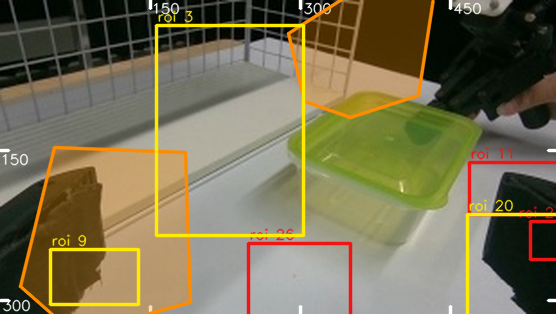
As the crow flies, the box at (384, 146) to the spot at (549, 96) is 6.4 inches.
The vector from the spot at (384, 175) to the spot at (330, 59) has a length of 14.5 inches.
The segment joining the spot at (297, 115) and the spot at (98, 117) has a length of 7.7 inches.
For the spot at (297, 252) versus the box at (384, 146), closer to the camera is the spot at (297, 252).
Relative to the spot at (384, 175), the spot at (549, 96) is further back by 2.1 inches.
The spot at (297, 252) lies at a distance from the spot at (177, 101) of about 8.9 inches.
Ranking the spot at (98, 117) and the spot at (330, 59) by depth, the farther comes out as the spot at (330, 59).
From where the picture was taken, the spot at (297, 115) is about 15.9 inches away.
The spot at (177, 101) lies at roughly 15.9 inches from the camera.
